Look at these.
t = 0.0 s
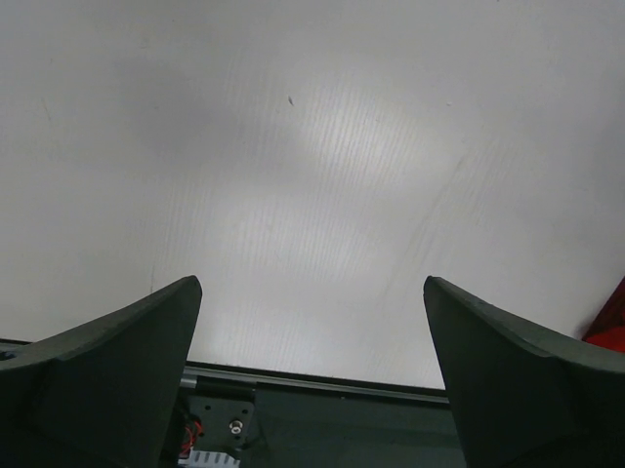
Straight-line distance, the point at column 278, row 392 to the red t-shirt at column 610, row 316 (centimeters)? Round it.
About 39 cm.
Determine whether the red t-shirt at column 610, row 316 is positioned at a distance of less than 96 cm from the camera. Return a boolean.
True
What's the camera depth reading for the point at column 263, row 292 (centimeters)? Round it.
About 37 cm.
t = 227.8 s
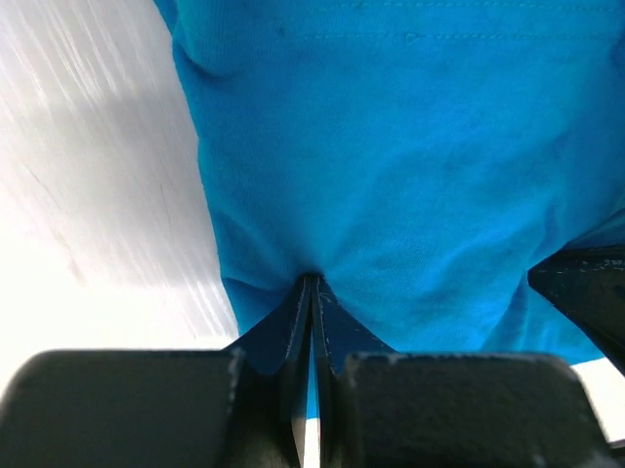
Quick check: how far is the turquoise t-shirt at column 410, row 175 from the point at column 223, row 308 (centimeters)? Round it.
About 9 cm.
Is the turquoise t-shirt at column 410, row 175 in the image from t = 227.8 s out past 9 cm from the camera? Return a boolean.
True
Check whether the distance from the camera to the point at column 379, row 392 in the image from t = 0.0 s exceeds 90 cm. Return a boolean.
False
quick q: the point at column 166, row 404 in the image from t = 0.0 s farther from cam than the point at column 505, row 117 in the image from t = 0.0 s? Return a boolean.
False
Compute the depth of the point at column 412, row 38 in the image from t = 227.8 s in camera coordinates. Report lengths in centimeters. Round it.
About 10 cm.
